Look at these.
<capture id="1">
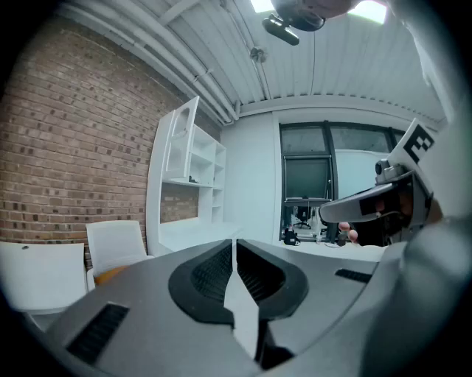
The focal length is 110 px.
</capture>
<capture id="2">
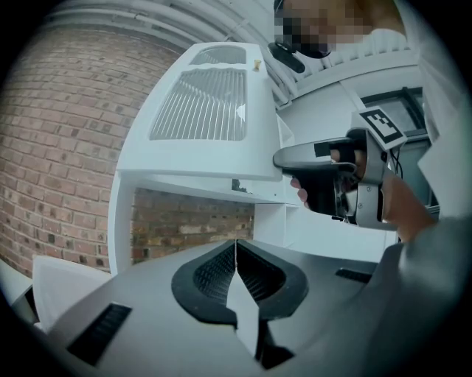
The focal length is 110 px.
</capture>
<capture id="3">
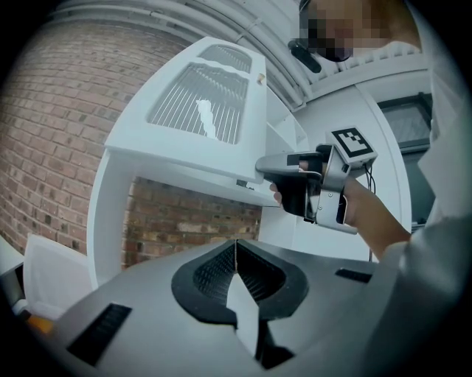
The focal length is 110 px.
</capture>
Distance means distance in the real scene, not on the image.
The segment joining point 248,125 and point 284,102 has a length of 1.4 m.
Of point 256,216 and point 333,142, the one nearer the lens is point 333,142.
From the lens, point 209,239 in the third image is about 0.6 m away.
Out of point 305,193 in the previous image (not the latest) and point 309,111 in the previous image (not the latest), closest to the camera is point 305,193 in the previous image (not the latest).
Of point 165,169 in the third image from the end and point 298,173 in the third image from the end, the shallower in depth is point 165,169 in the third image from the end.
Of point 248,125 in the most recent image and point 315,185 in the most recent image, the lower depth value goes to point 315,185 in the most recent image.
